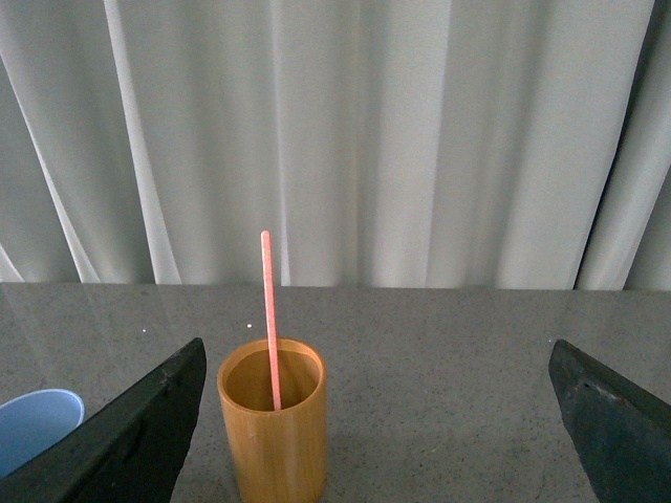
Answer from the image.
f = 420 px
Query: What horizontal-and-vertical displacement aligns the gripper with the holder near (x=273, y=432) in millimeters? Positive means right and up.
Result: (-51, -178)
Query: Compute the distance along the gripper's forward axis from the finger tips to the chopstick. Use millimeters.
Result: 188
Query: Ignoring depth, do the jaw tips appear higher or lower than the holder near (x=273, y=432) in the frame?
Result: higher
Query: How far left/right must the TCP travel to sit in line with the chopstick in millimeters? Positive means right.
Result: -60
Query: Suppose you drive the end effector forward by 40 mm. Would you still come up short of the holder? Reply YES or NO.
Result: YES
